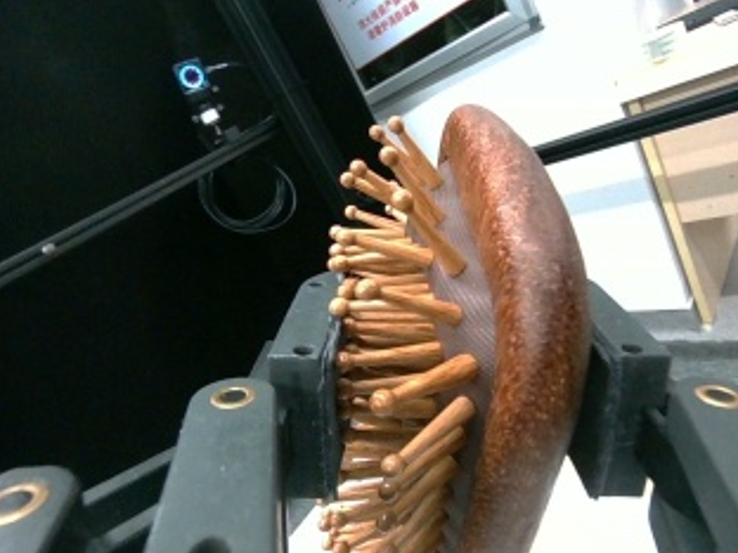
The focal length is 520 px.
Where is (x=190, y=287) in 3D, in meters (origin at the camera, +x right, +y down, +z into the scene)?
(-0.457, 0.028, 1.351)

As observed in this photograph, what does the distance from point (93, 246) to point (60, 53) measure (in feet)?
1.42

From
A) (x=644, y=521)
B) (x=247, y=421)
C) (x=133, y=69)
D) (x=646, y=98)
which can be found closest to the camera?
(x=247, y=421)

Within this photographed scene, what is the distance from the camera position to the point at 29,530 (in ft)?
0.19

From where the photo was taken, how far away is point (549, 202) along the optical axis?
79 millimetres

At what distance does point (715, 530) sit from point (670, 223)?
1.42m

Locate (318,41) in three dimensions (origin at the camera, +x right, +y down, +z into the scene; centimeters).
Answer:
(-12.7, -59.7, 131.2)

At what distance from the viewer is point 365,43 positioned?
1448 millimetres

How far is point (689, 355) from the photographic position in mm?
1302

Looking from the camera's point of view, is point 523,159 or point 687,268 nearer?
point 523,159

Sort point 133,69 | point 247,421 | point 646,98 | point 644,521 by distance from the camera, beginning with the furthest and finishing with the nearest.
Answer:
1. point 133,69
2. point 646,98
3. point 644,521
4. point 247,421

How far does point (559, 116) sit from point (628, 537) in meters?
1.11

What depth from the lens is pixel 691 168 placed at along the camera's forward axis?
1182 millimetres

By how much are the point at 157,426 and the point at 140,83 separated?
834 millimetres

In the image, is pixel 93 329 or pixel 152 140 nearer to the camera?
pixel 93 329

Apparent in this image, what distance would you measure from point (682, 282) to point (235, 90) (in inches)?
51.36

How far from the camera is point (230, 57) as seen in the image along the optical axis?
1403mm

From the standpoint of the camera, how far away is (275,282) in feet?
4.91

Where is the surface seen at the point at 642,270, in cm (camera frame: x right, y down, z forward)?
(75.4, -1.6, 137.1)

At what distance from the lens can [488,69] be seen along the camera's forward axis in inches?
51.01

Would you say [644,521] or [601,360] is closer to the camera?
[601,360]

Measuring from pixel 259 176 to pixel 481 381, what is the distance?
1.48 meters

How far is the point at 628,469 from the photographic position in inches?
3.29
